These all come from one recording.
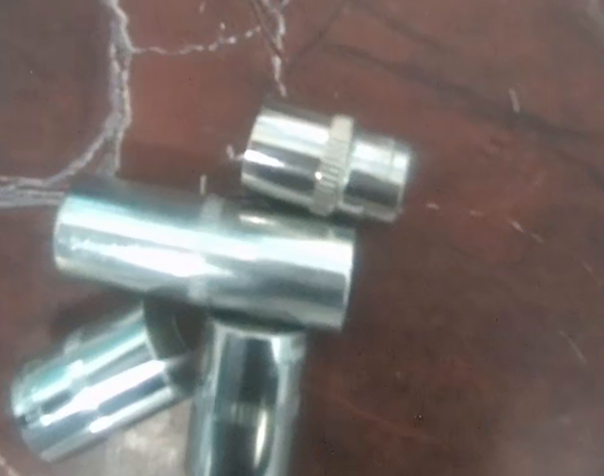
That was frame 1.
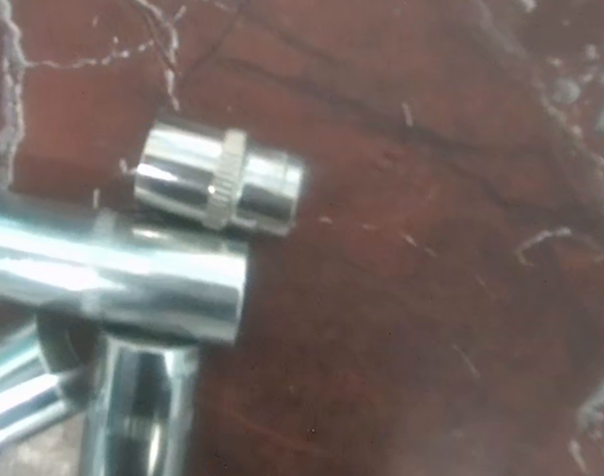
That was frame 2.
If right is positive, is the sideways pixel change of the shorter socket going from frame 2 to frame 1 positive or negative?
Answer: positive
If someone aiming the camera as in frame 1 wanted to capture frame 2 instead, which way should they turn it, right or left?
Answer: right
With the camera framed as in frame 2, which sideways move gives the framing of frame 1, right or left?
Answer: left
